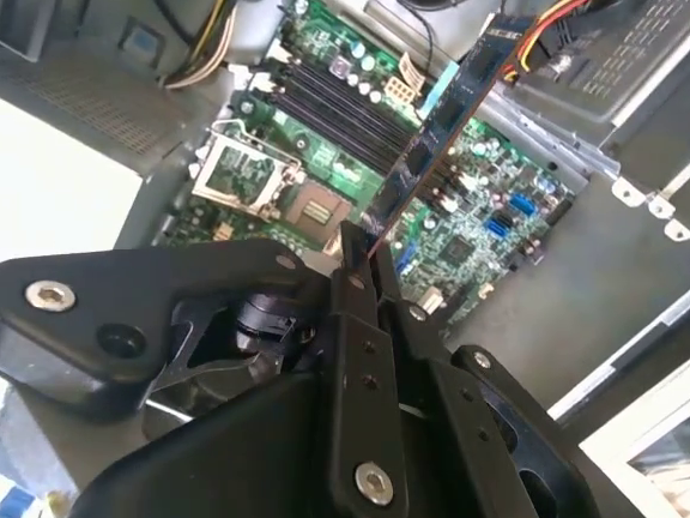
Prompt: Estimate the extra distance from the camera to the ram located at x=439, y=130 compared with the spot at pixel x=447, y=360. Roughly is fine.
Response: ~3 centimeters

Prompt: Check whether the distance from the camera to the spot at pixel x=506, y=2 exceeds 18 centimeters. True or false?
Response: true

Prompt: How far into the scene is the spot at pixel x=689, y=355, counting from the camera? Roughly is fine.
Response: ~23 centimeters

Prompt: The spot at pixel x=291, y=140 — depth? Roughly is fine.
Response: ~33 centimeters

Prompt: How far off is the spot at pixel x=215, y=131 from whoever took this picture? Roughly is fine.
Response: ~30 centimeters

Prompt: How far into the scene is the spot at pixel x=440, y=314, counting from the camera? Roughly is fine.
Response: ~40 centimeters

Prompt: Estimate the distance from the camera to the spot at pixel x=498, y=392. Roughly is fine.
Response: ~10 centimeters

